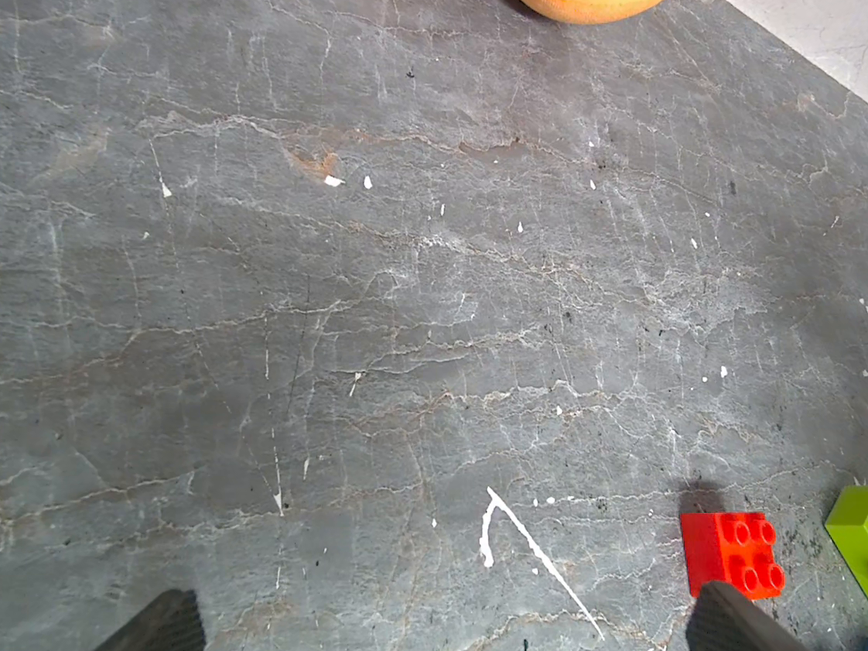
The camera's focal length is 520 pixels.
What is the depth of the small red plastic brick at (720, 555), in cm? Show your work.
True size ≈ 3.6 cm
Edge pixels: (686, 556), (772, 555)
Size in the image = √((772 - 686)² + (556 - 555)²) = 86 px
Distance from the camera = focal length × true size / size in the image = 520 × 3.6 / 86 = 21.8 cm
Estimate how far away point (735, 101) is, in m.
0.359
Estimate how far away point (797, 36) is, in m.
0.432
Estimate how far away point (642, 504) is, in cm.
22.3
